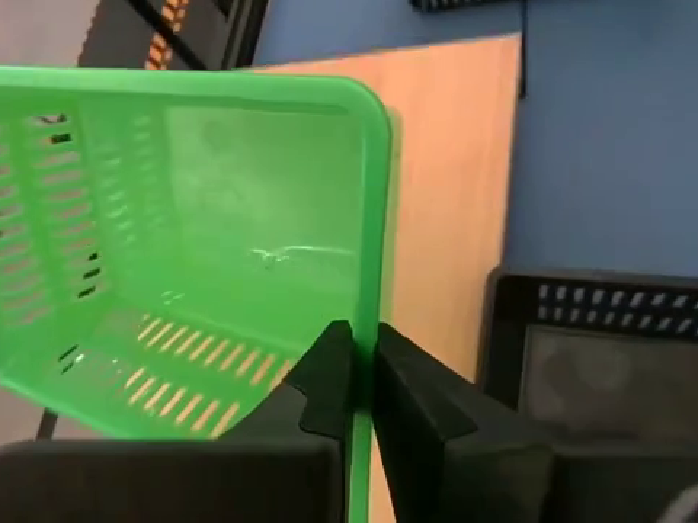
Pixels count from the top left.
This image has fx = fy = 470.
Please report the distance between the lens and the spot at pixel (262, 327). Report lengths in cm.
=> It's about 18.8 centimeters away.
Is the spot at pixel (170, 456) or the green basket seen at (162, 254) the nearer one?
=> The spot at pixel (170, 456) is the nearer one.
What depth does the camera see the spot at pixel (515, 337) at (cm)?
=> That's 22.7 centimeters.
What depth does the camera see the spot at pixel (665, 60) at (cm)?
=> Somewhere near 26.6 centimeters.
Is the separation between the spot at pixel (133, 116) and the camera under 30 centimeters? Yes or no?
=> Yes
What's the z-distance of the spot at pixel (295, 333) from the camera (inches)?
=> Somewhere near 7.1 inches.
